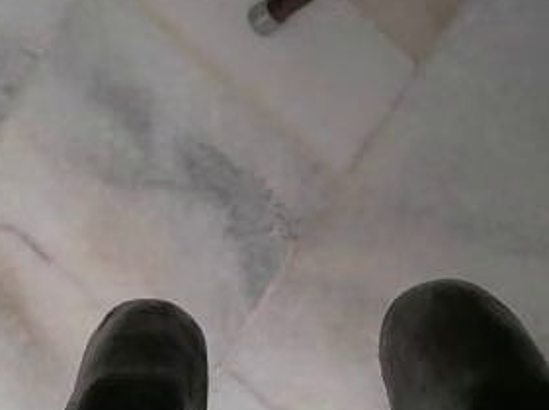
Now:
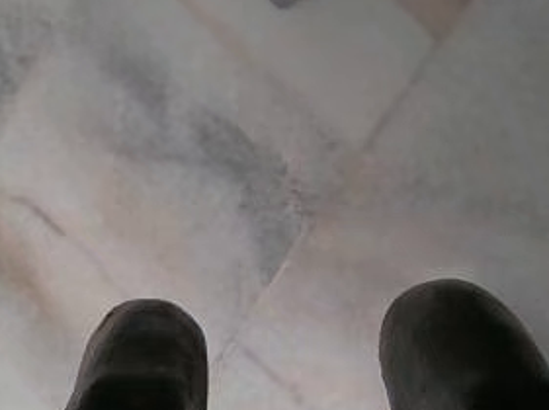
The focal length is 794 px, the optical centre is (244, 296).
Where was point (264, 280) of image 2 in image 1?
[251, 304]
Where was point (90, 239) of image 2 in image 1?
[78, 265]
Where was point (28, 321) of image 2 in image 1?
[17, 348]
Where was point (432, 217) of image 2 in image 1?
[416, 239]
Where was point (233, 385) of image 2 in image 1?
[222, 409]
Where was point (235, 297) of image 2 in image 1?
[222, 321]
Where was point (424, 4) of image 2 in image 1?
[404, 30]
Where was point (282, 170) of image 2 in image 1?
[267, 195]
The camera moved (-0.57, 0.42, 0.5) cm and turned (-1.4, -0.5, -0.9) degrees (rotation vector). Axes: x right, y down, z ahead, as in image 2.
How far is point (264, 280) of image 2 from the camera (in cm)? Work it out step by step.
In image 1: (251, 304)
Lens distortion: small
Without the rotation = (251, 304) rotated by (1.4, 0.5, 0.9) degrees = (258, 285)
Shift in x = 258 - 264 = -6 px, too small to triangulate
Depth by eye ~ 67.1 cm
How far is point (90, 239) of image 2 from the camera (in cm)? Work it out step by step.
In image 1: (78, 265)
Lens distortion: small
Without the rotation = (78, 265) rotated by (1.4, 0.5, 0.9) degrees = (86, 243)
Shift in x = 86 - 90 = -4 px, too small to triangulate
Depth by eye ~ 69.5 cm
